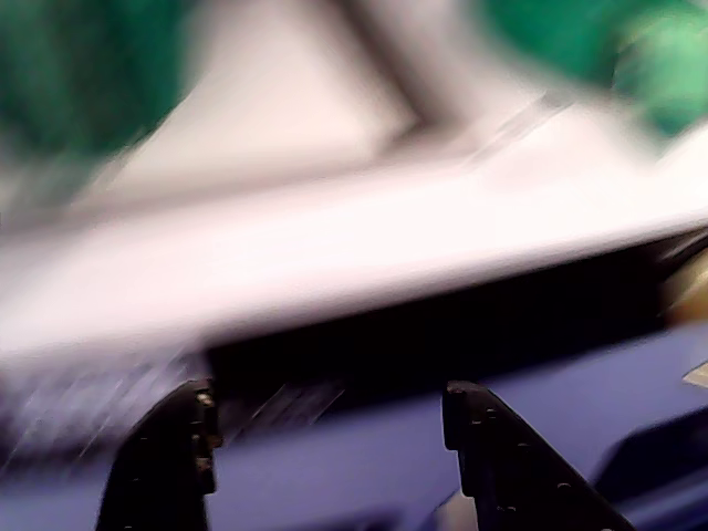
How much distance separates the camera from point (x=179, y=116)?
Around 24.4 cm.
